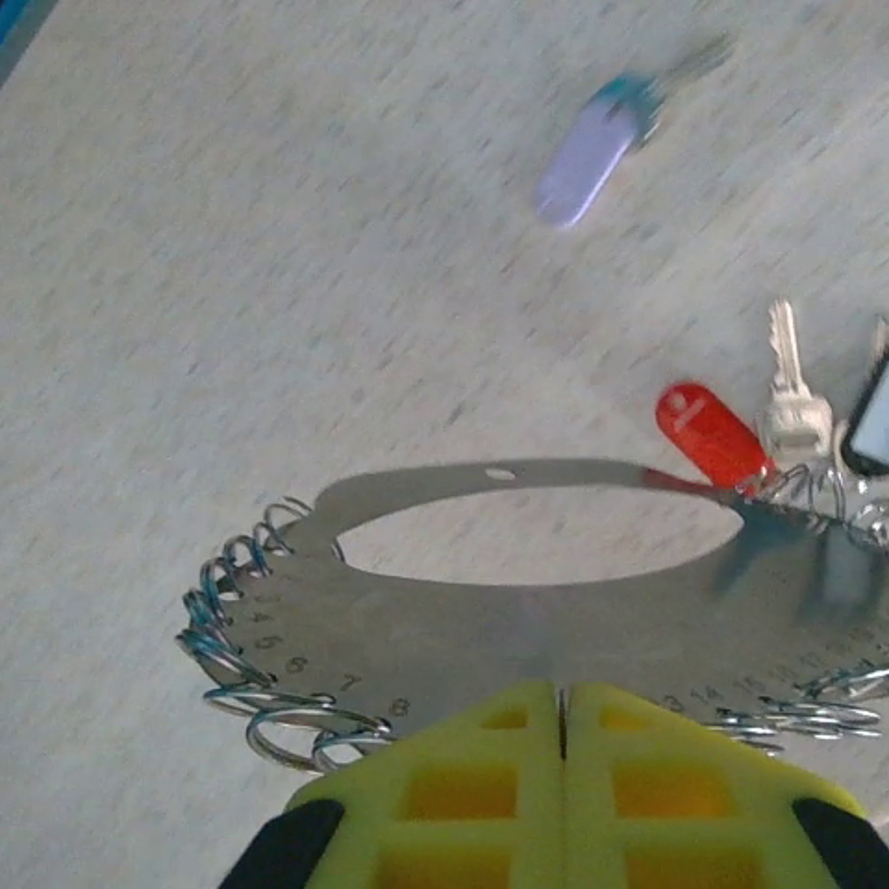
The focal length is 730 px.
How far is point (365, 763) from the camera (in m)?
0.070
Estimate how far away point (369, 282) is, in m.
0.299
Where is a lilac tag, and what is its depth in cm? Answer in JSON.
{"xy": [584, 163], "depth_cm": 26.3}
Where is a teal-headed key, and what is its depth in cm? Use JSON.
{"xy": [639, 89], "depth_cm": 25.3}
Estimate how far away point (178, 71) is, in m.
0.323
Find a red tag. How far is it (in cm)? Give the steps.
Pixel: (710, 434)
Opposite edges: (665, 389), (753, 477)
Span in pixels = √((753 - 665)² + (477 - 389)²) = 124 px
Physical span ≈ 4.3 cm
Distance = focal length × physical span / span in pixels = 730 × 4.3 / 124 = 25.3 cm
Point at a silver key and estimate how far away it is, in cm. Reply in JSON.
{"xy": [788, 393], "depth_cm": 24.6}
